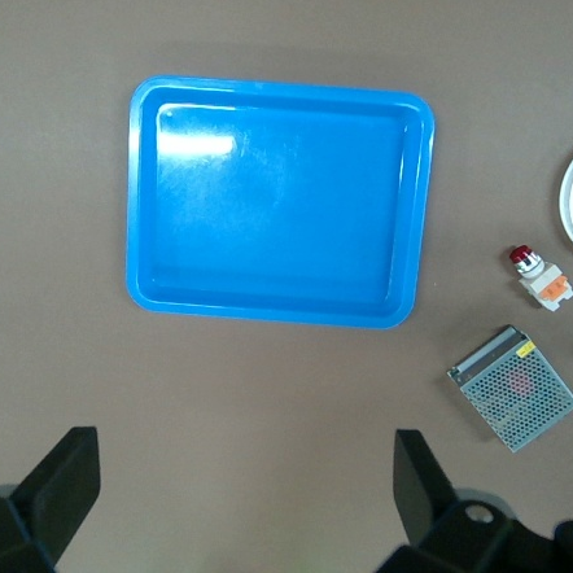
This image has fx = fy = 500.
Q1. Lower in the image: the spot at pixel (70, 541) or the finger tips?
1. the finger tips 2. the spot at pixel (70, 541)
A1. 2. the spot at pixel (70, 541)

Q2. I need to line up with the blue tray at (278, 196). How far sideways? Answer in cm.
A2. 1.0 cm to the right.

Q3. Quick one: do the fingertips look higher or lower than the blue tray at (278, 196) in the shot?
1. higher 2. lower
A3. 2. lower

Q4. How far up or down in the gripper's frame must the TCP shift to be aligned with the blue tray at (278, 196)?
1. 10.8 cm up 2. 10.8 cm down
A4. 1. 10.8 cm up

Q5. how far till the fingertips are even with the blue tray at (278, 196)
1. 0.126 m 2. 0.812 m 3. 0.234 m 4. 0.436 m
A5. 4. 0.436 m

